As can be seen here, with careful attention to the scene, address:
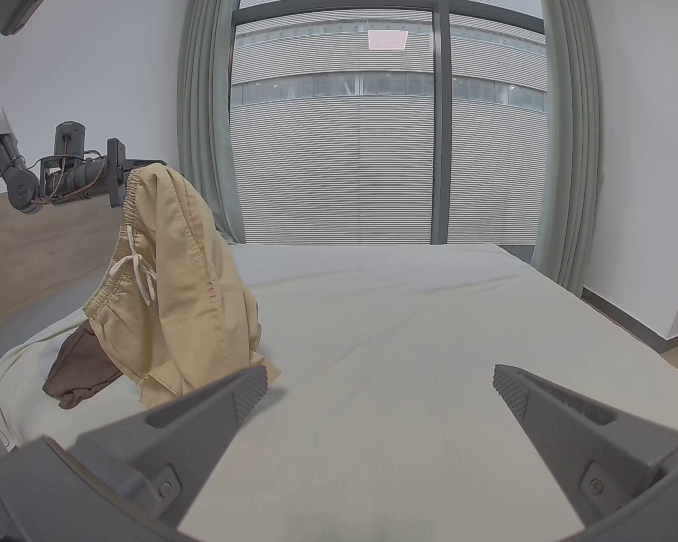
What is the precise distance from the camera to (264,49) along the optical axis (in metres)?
1.222

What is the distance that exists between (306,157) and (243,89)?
0.657 meters

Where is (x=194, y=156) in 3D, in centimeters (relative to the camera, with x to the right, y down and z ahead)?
(-90.8, -66.9, 131.1)

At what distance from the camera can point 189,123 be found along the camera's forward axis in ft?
4.145

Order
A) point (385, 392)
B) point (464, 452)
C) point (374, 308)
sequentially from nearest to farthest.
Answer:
point (464, 452) → point (385, 392) → point (374, 308)

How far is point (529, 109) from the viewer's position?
105.0cm

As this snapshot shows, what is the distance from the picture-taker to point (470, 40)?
0.981m

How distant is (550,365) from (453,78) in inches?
61.09

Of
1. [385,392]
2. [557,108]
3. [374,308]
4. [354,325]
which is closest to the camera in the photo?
[385,392]

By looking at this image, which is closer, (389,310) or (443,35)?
(389,310)

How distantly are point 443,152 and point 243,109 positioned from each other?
51.64 inches

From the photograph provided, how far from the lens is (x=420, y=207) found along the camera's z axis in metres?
1.487

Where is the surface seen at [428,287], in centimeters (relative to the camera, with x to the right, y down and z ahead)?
(32.7, 6.4, 86.0)

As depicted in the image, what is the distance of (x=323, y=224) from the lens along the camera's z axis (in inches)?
62.58

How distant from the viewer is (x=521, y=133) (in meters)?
1.118

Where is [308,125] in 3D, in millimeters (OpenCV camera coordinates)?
(-218, -898, 1377)

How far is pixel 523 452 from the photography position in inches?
10.45

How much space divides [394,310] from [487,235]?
106.0 cm

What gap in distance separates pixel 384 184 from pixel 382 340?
113.5cm

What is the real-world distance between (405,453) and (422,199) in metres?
1.432

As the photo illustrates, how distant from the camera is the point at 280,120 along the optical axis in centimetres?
138.1

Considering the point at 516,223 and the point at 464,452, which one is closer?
the point at 464,452
